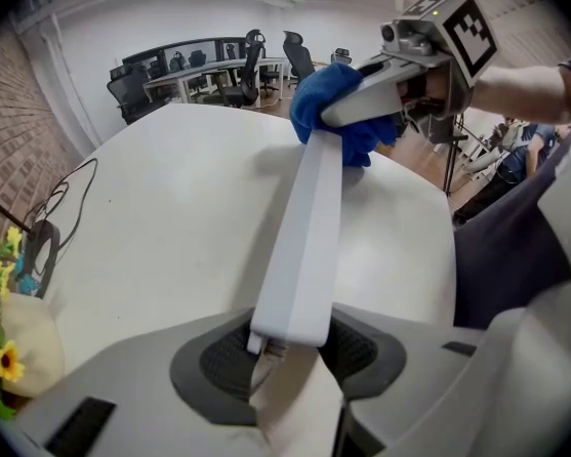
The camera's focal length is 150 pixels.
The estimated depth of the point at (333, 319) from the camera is 8.1 cm.
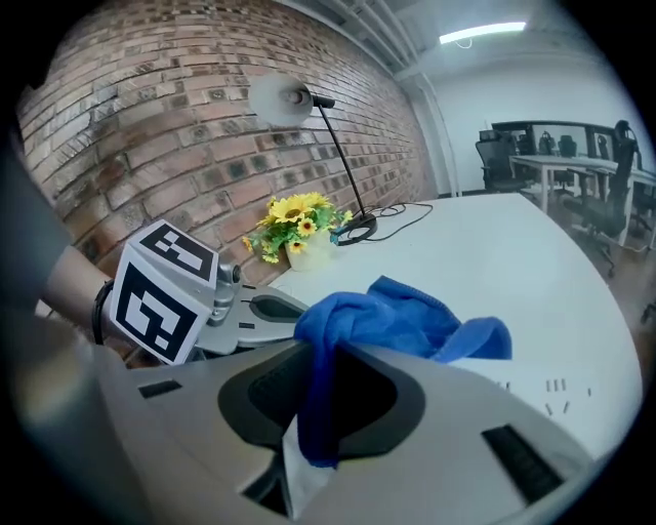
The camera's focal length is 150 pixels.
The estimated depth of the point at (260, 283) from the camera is 37.1 cm.
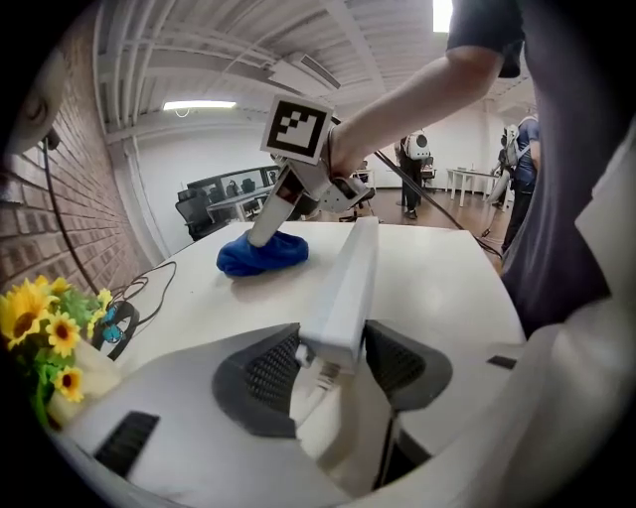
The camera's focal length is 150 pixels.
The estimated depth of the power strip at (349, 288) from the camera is 10.4 cm.
